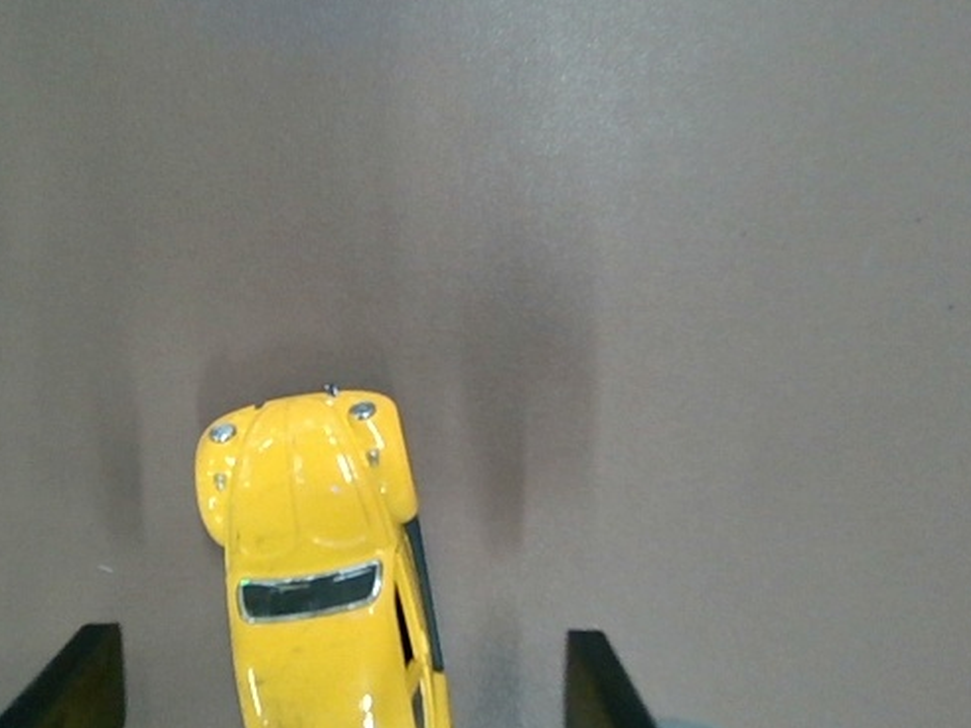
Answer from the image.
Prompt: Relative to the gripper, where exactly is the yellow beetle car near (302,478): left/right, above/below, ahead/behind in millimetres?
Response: Left by 9 mm, up by 38 mm and back by 4 mm

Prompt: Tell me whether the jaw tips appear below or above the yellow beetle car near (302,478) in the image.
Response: Below

